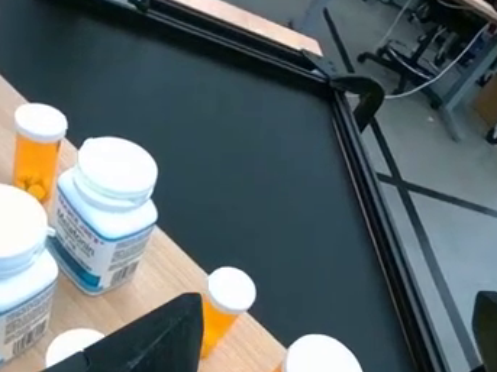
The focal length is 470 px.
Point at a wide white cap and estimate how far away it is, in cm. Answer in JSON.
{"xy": [39, 119], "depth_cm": 26.1}
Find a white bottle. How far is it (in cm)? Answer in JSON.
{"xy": [105, 206], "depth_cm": 23.3}
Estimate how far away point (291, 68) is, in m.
0.664
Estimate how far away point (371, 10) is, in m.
4.162
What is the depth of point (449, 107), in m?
3.298
